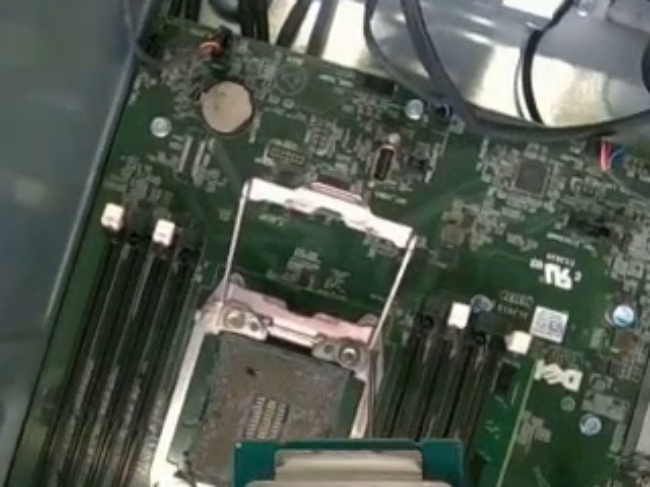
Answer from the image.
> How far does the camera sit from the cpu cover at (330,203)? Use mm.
317mm
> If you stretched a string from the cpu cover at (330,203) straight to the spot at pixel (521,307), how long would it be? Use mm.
85mm
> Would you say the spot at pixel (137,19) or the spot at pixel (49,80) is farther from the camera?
the spot at pixel (137,19)
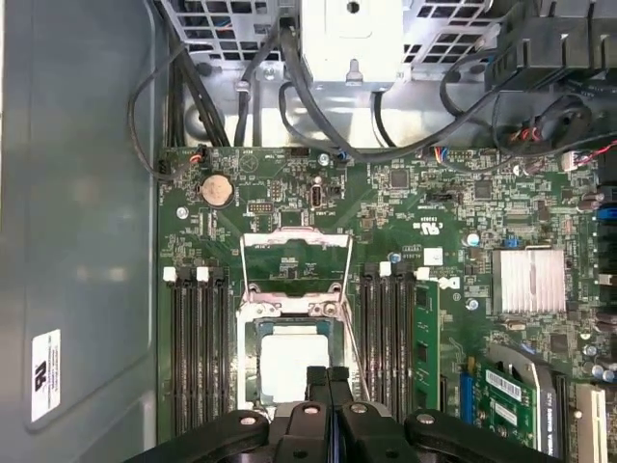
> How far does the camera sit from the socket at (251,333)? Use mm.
250mm
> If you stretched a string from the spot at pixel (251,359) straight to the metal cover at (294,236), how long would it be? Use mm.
85mm
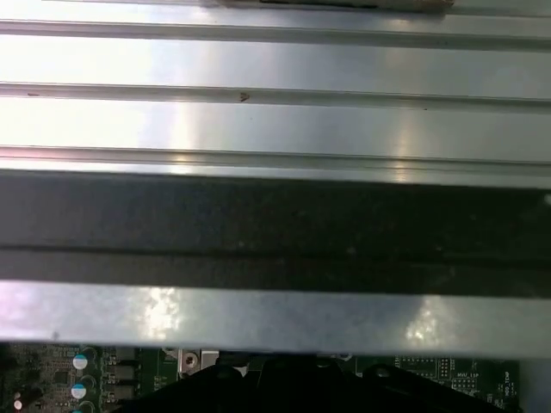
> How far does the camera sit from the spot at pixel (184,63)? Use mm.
211mm
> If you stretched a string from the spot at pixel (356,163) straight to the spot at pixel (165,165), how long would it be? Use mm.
117mm
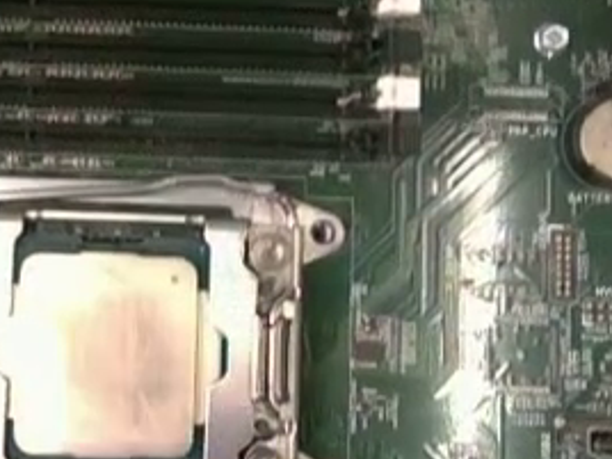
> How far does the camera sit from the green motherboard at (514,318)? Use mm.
215mm
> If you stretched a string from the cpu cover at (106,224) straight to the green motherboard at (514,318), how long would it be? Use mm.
94mm
